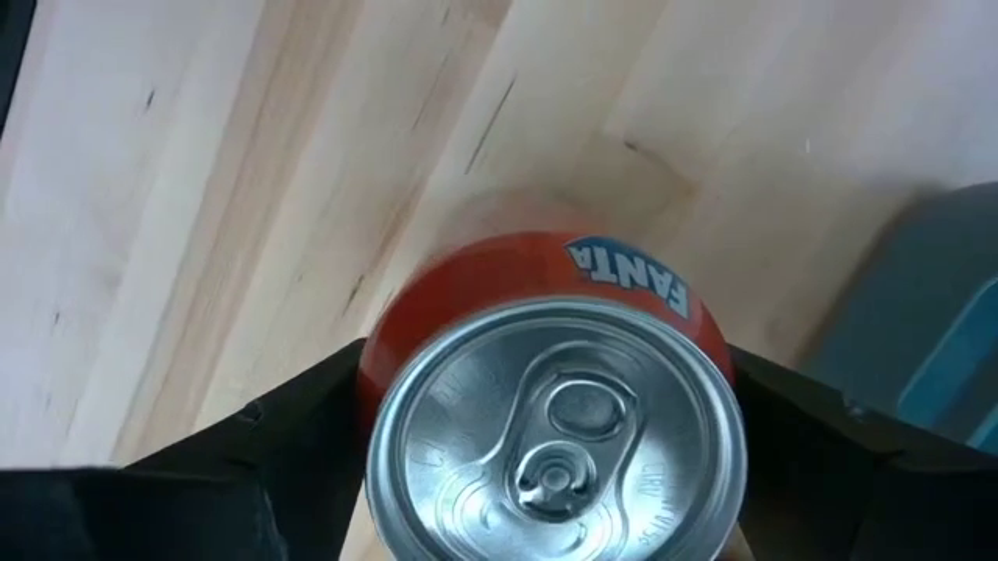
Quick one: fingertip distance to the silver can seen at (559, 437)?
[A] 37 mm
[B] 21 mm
A
